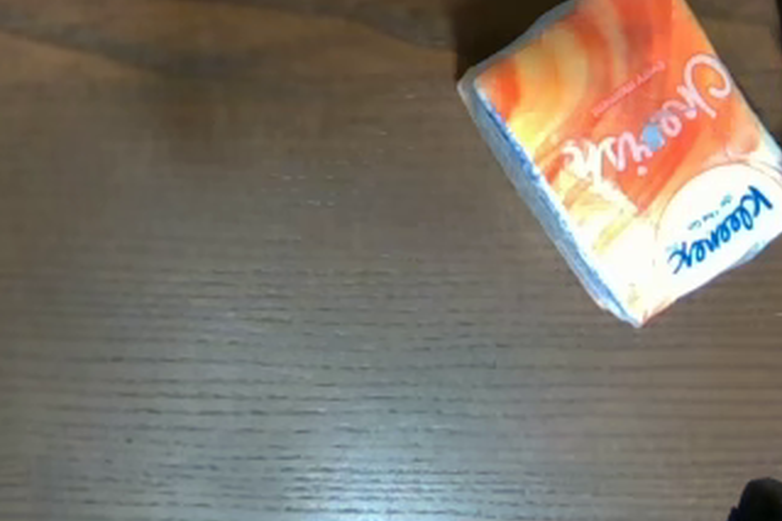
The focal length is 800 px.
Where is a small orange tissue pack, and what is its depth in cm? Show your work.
Position in the image: (631, 143)
Opposite edges: (550, 13), (716, 275)
Span in the image = √((716 - 550)² + (275 - 13)²) = 310 px
Real span ≈ 7.3 cm
Distance from the camera = focal length × real span / span in the image = 800 × 7.3 / 310 = 18.8 cm
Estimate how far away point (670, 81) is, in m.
0.178
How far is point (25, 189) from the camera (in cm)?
20.9
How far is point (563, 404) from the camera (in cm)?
22.1
